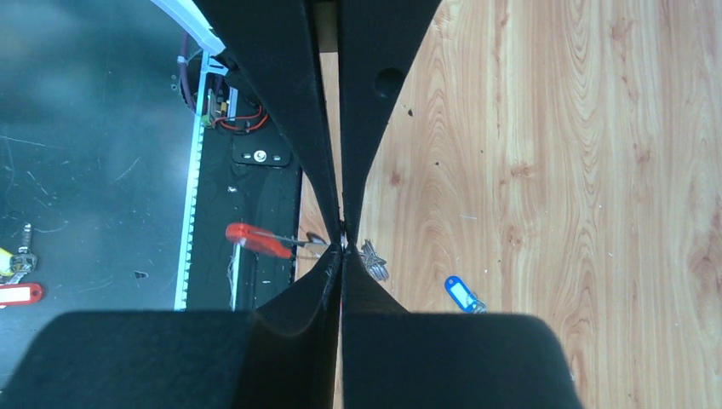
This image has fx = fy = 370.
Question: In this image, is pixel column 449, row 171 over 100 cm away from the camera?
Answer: no

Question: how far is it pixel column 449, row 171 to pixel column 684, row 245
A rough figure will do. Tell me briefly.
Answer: Around 34 cm.

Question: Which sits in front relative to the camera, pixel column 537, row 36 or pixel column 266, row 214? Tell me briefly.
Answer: Pixel column 266, row 214, it seems.

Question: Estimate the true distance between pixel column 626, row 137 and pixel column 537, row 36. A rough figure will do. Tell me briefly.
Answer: Around 19 cm.

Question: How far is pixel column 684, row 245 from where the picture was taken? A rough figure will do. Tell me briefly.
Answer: That's 49 cm.

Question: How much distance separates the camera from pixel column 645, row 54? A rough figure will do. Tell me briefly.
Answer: The camera is 52 cm from pixel column 645, row 54.

